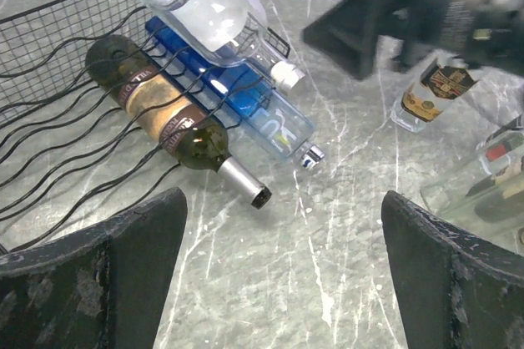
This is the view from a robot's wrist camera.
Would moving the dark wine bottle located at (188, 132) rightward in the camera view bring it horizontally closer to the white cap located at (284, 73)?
yes
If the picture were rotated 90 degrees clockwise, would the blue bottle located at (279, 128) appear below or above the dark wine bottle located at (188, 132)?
below
